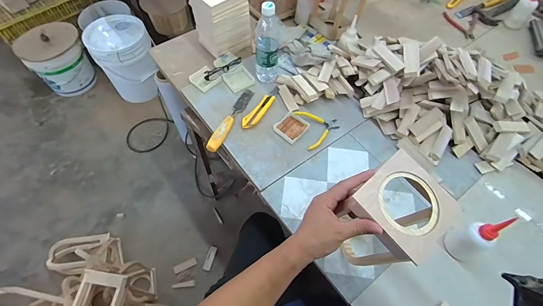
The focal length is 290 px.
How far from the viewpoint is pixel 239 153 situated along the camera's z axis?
29.61 inches

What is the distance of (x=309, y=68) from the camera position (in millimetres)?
897

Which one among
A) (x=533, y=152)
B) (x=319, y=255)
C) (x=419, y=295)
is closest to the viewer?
(x=319, y=255)

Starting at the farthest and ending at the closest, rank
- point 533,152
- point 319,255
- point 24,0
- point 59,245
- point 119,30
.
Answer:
point 24,0, point 119,30, point 59,245, point 533,152, point 319,255

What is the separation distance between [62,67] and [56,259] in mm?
1015

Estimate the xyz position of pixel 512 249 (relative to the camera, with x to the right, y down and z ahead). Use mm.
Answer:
(546, 218, 663)

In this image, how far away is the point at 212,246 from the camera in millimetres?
1295

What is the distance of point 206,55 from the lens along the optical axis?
0.969 m

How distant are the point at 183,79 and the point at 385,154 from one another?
623 millimetres

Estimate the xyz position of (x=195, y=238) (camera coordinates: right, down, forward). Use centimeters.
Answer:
(-34.8, 39.0, 133.8)

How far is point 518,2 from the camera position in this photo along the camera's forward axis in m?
0.993

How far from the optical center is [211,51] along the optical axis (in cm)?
94.4

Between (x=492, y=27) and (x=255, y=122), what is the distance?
909 millimetres

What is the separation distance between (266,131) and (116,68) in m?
1.115

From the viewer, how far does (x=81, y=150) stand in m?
1.527

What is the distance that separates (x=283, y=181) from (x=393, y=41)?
20.06 inches

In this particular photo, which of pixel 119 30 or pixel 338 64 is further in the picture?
pixel 119 30

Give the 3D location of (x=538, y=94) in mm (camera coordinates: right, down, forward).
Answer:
(756, -167, 831)

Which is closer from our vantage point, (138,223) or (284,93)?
(284,93)

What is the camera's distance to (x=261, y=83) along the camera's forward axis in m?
0.886

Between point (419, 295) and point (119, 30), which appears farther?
point (119, 30)

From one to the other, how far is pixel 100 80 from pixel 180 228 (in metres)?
1.103

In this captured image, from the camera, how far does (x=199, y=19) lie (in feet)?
2.906
